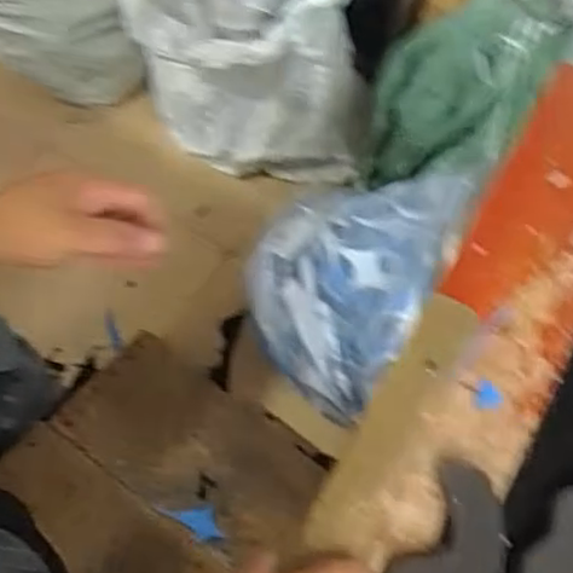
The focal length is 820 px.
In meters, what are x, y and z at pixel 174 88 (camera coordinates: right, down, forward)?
(-0.236, -0.418, 1.720)

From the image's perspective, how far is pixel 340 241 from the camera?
4.474 feet

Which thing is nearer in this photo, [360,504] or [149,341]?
[360,504]

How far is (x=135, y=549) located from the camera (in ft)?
4.37

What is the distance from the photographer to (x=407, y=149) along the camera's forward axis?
1628 millimetres

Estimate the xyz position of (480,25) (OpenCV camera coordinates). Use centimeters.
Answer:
(34.5, -46.3, 142.6)

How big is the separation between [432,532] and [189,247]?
1.34 meters

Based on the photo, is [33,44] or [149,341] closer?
[149,341]

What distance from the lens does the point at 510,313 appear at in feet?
1.92

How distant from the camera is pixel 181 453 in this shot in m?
1.40

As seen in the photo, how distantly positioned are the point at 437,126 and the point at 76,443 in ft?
2.87

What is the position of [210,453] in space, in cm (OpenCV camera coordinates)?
(-12.9, 28.6, 141.2)

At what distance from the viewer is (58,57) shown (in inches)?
67.12

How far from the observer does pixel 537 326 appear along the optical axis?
1.934 ft

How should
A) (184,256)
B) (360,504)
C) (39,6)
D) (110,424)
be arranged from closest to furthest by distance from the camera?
(360,504)
(110,424)
(39,6)
(184,256)

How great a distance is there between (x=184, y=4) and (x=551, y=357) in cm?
122.7

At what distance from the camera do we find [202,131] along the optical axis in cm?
180.1

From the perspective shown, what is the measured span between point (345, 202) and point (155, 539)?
650 millimetres

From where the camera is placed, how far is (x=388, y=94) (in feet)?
5.12

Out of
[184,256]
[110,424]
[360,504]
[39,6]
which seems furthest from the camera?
[184,256]

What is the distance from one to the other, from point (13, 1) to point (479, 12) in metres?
0.89

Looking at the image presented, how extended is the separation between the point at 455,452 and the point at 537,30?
103.7 cm

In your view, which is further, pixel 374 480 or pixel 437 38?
pixel 437 38
